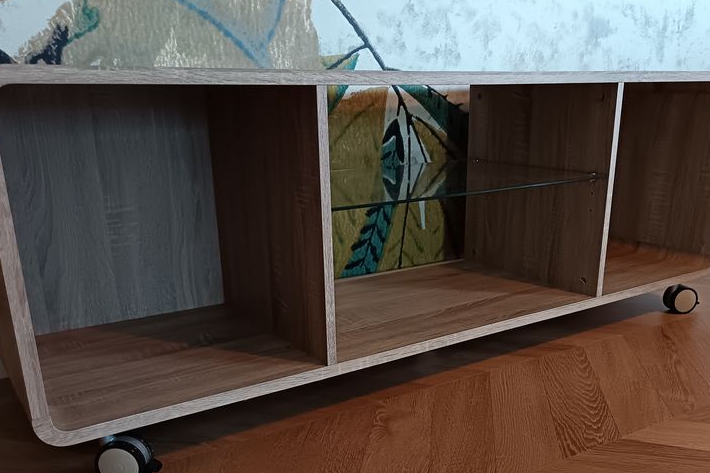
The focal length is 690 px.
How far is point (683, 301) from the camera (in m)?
1.55
